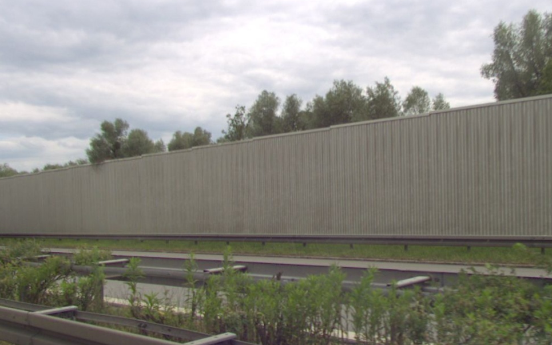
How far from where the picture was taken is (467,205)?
17422 mm

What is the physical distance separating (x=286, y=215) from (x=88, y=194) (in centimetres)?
1525

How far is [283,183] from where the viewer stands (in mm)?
22559

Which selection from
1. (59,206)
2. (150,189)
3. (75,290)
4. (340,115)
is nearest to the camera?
(75,290)

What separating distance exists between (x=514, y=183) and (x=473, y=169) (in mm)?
1296

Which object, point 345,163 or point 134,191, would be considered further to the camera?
point 134,191

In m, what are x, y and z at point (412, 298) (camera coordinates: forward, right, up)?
(3.42, 0.83, -0.75)

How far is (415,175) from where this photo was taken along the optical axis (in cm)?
1868

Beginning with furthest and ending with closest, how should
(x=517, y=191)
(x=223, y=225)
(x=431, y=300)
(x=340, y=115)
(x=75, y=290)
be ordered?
1. (x=340, y=115)
2. (x=223, y=225)
3. (x=517, y=191)
4. (x=75, y=290)
5. (x=431, y=300)

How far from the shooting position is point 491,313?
10.1 feet

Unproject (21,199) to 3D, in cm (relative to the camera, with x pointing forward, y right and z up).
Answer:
(3897, -1728, -181)

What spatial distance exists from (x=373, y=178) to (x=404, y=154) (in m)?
1.41

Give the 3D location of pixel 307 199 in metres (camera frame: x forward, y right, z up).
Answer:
(21.68, 1.19, -1.02)

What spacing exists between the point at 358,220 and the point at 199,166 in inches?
353

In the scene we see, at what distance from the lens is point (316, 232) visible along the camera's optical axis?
2138cm

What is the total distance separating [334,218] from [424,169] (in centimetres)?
400

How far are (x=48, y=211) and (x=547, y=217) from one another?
2990 centimetres

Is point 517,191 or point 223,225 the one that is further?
point 223,225

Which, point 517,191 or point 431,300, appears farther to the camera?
point 517,191

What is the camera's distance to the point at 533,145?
16.2 m

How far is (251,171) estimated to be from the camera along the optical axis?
23.8 metres

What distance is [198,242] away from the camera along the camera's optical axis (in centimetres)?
2304

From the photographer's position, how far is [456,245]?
15588 millimetres
